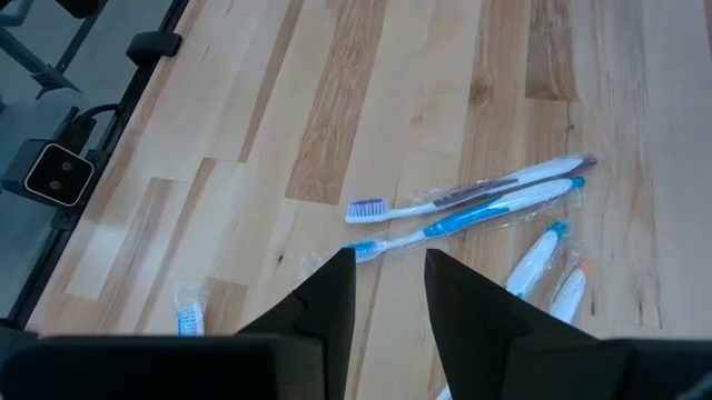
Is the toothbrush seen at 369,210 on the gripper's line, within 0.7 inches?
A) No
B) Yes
A)

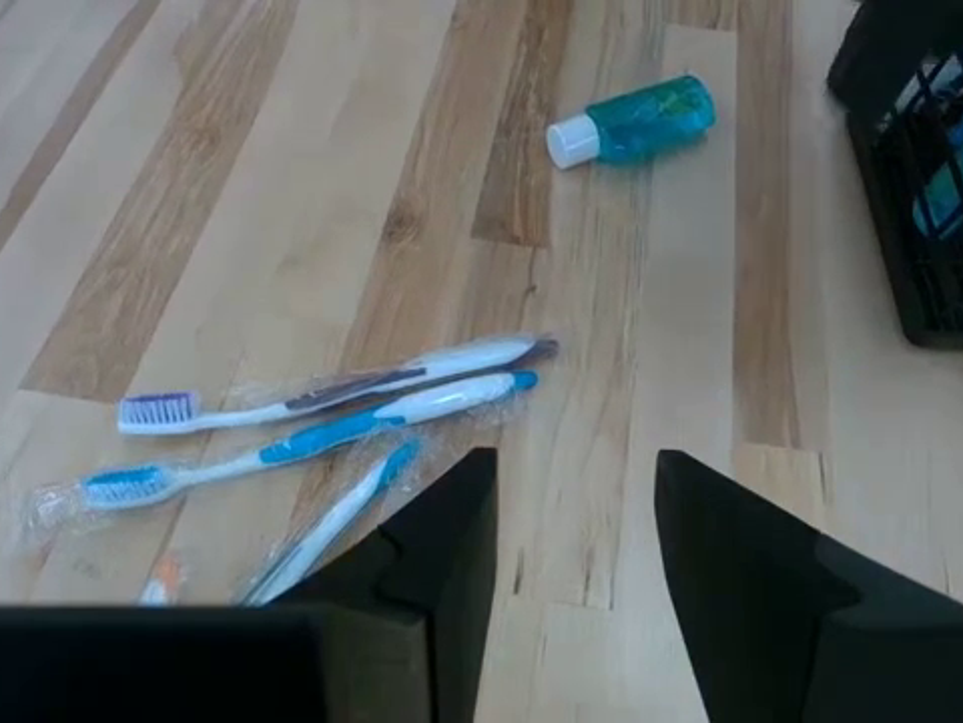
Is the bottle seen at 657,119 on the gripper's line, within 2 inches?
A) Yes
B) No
B)

